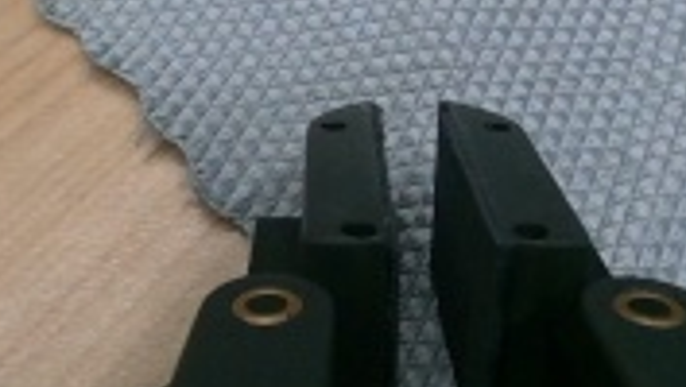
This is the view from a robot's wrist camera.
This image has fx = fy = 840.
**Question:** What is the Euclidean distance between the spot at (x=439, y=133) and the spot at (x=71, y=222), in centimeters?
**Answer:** about 5.3 cm

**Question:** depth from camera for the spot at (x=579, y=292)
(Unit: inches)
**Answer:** about 3.0 in

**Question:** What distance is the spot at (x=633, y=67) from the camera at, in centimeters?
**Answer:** about 11.8 cm

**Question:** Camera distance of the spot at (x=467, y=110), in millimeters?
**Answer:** about 98 mm

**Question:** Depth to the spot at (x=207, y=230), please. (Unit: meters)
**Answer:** about 0.116 m

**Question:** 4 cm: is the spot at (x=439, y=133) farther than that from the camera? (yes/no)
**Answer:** yes

